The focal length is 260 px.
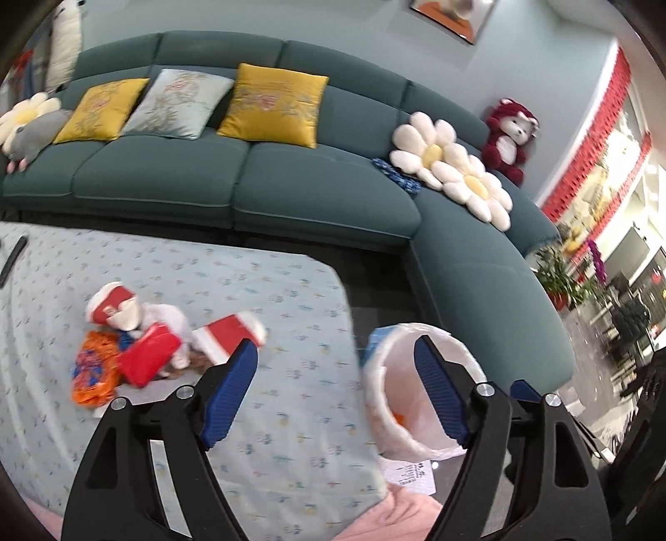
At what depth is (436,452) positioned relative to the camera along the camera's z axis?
11.41 inches

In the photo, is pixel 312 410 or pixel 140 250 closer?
pixel 312 410

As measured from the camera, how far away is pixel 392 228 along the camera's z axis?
0.94 metres

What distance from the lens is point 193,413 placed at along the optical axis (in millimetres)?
67

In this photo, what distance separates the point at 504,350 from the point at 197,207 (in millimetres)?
1040

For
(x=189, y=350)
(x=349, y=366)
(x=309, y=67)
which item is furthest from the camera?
(x=309, y=67)

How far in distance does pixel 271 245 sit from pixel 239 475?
0.99 metres

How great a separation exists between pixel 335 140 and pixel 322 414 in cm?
119.6

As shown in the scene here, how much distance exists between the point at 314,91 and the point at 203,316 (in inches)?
43.10

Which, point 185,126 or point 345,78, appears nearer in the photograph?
point 185,126

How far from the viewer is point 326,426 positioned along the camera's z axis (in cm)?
31.2

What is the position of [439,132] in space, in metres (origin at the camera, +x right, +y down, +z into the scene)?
(0.607, -0.792, 1.233)

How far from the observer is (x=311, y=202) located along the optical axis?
83.2 centimetres

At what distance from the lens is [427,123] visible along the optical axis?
1190 mm

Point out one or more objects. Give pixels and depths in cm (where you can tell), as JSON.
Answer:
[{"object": "red plush bear", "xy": [510, 137], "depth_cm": 130.7}, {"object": "dark remote", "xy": [13, 257]}, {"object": "white liner", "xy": [416, 391], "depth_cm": 53.3}, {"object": "teal L-shaped sofa", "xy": [291, 178], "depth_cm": 83.7}]

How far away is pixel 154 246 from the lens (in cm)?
41.4

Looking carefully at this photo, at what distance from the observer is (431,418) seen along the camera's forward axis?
1.517ft

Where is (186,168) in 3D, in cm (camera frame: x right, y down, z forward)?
(-50.0, -34.5, 71.5)
